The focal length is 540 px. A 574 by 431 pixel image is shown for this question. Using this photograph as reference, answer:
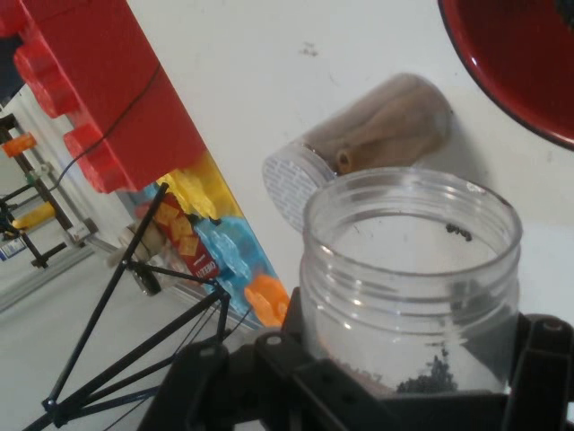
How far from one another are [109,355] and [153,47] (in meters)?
1.209

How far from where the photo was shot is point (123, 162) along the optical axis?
2.903 feet

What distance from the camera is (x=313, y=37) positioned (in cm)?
42.5

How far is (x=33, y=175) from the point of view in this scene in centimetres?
188.7

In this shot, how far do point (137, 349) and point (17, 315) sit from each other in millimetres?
1578

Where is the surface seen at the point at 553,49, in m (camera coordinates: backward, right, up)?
(-0.256, 0.123, 0.077)

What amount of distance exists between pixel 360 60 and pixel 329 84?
4.8cm

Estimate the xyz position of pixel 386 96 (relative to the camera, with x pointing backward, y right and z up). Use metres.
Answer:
(-0.356, 0.062, 0.077)

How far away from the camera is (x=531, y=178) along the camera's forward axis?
34.1 centimetres

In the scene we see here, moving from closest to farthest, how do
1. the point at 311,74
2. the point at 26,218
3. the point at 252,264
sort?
the point at 311,74
the point at 252,264
the point at 26,218

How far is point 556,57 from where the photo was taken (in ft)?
0.838

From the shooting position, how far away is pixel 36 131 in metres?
1.733

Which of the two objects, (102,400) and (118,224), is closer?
(102,400)

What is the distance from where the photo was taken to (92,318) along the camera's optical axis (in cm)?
103.5

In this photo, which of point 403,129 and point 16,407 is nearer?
point 403,129

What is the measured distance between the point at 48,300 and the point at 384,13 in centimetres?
232.7

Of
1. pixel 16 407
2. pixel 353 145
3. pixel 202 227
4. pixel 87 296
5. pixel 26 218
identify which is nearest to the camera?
pixel 353 145

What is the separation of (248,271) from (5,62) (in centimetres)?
57.4

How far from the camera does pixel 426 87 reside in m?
0.358

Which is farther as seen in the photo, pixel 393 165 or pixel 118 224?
pixel 118 224

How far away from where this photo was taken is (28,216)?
1978 mm

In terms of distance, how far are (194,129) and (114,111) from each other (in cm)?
13.5

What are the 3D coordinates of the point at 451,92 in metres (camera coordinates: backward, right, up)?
(-0.352, 0.103, 0.078)
